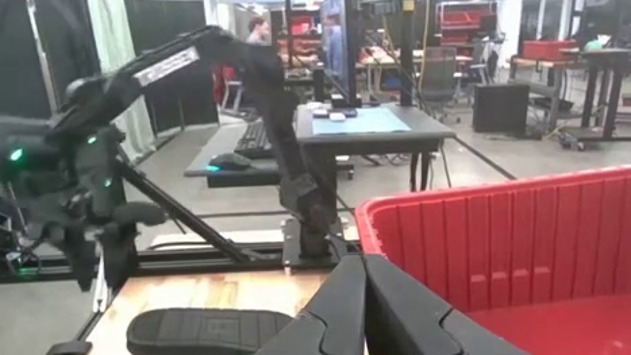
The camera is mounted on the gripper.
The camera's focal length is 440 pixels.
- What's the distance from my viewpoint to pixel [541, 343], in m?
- About 0.58 m.
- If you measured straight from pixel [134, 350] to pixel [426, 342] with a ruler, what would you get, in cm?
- About 57 cm.
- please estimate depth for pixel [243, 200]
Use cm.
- About 341 cm.
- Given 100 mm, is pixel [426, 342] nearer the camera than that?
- Yes.
